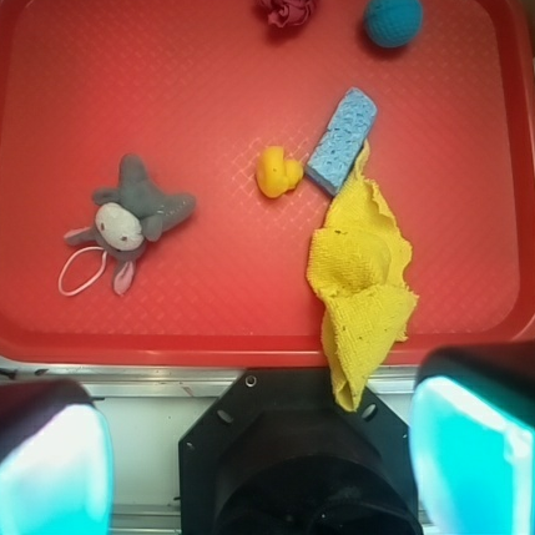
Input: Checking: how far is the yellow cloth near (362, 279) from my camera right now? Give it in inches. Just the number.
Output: 10.0
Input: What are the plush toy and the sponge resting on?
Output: They are resting on a red plastic tray.
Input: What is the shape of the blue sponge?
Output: A rectangular block
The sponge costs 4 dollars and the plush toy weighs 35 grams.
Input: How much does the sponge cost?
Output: 4 dollars
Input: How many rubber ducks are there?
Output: There is one rubber duck.
